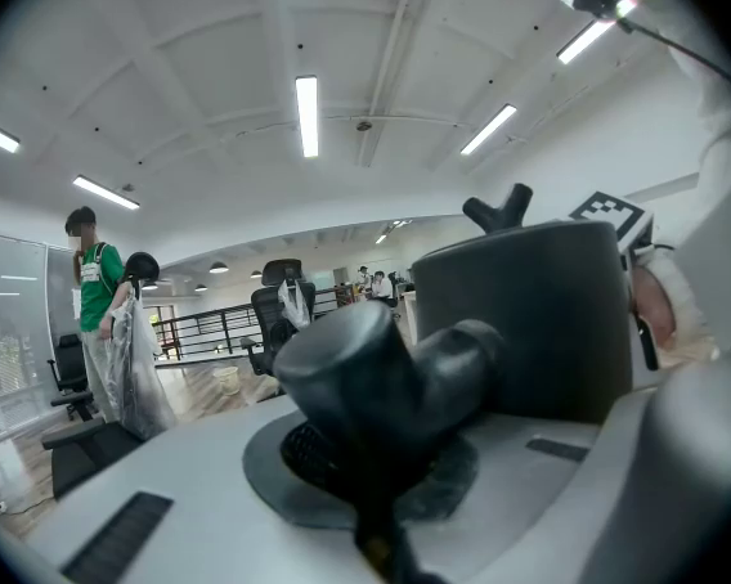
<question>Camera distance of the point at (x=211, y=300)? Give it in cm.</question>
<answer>Maybe 461.8 centimetres.</answer>
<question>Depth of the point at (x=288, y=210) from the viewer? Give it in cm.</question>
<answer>342.5 centimetres from the camera.</answer>
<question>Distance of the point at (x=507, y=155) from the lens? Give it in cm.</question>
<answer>Close to 313.6 centimetres.</answer>
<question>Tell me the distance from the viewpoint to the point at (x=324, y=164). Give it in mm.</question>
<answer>About 3430 millimetres from the camera.</answer>
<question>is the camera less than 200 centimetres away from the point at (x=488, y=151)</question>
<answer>no</answer>
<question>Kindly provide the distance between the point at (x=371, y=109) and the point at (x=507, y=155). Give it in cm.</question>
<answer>308.5 centimetres</answer>
